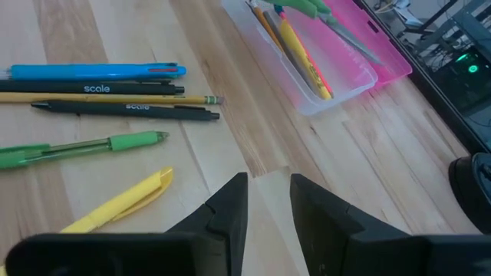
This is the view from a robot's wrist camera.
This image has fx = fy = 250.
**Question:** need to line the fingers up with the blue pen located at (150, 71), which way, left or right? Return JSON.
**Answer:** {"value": "left"}

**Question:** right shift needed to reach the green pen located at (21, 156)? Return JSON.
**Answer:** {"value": false}

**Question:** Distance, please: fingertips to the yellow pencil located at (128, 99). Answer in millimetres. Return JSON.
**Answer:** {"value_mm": 164}

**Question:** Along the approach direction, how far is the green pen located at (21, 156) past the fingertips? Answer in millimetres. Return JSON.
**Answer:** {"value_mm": 52}

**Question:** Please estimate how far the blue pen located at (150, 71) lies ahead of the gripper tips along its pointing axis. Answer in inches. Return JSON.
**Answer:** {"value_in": 6}

